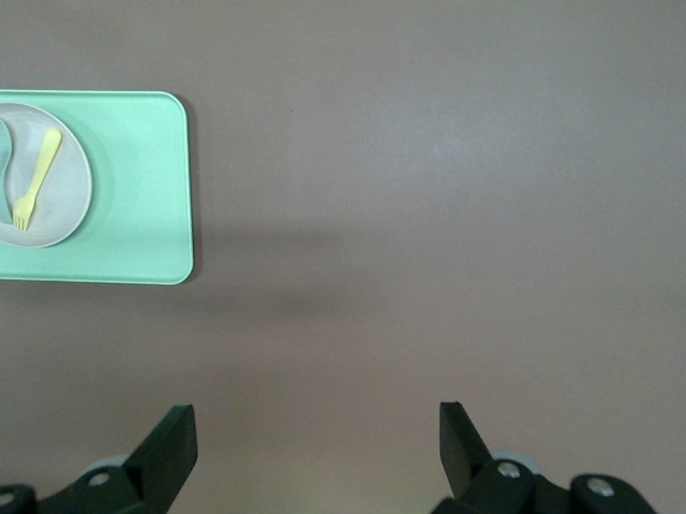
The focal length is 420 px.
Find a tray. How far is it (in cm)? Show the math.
Pixel: (134, 235)
Opposite edges: (96, 91), (96, 281)
Size in the image = 281 - 91 = 190 px
Real size ~ 26.8 cm
Distance from the camera = focal length * real size / size in the image = 420 * 26.8 / 190 = 59.2 cm
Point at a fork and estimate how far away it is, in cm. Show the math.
Pixel: (23, 211)
Opposite edges: (16, 227), (55, 127)
Size in the image = sqrt((55 - 16)**2 + (227 - 127)**2) = 107 px
Real size ~ 15.7 cm
Distance from the camera = focal length * real size / size in the image = 420 * 15.7 / 107 = 61.6 cm
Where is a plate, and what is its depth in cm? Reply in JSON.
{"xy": [62, 200], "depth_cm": 58.8}
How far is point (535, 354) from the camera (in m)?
0.597
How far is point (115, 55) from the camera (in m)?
0.555
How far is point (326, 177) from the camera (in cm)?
56.9
